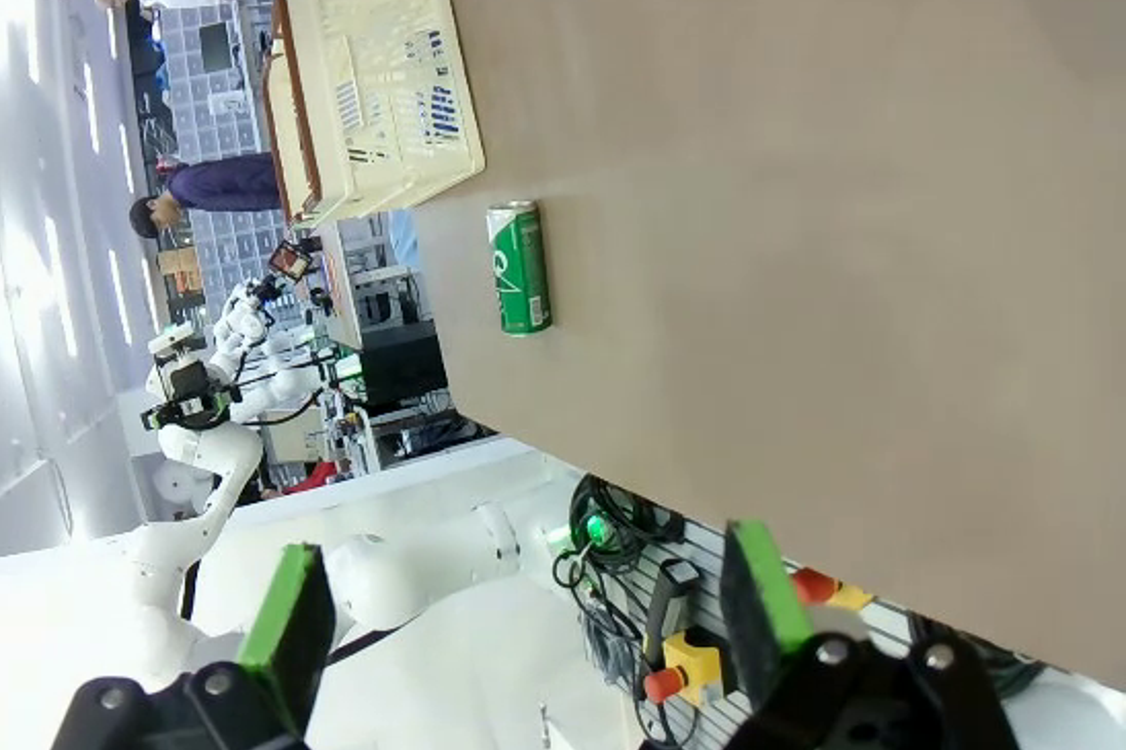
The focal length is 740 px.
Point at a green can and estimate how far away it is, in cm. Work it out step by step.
Position in the image: (512, 220)
Edges: (511, 202), (528, 334)
Apparent size = sqrt((528 - 511)**2 + (334 - 202)**2) = 133 px
Actual size ~ 13.3 cm
Depth = focal length * actual size / apparent size = 740 * 13.3 / 133 = 74.0 cm
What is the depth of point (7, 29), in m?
4.056
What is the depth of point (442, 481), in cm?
191.1
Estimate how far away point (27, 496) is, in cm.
309.2
